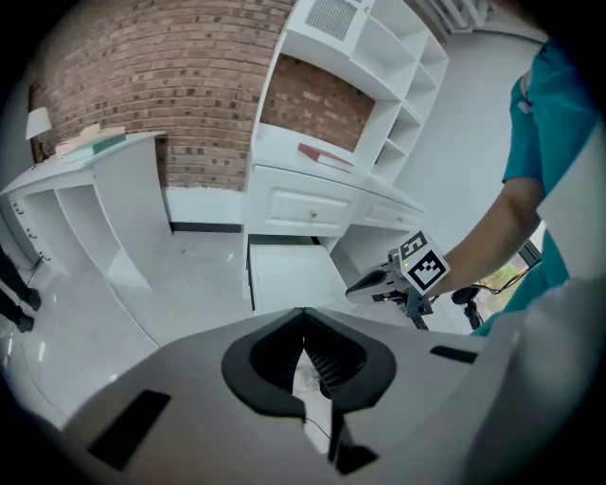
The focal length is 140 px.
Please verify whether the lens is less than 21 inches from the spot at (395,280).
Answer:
yes
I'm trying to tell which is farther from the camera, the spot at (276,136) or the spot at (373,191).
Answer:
the spot at (276,136)
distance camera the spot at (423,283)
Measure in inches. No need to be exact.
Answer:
~7 inches
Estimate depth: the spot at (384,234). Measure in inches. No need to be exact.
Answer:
~40 inches
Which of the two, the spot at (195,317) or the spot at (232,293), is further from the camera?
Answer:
the spot at (232,293)
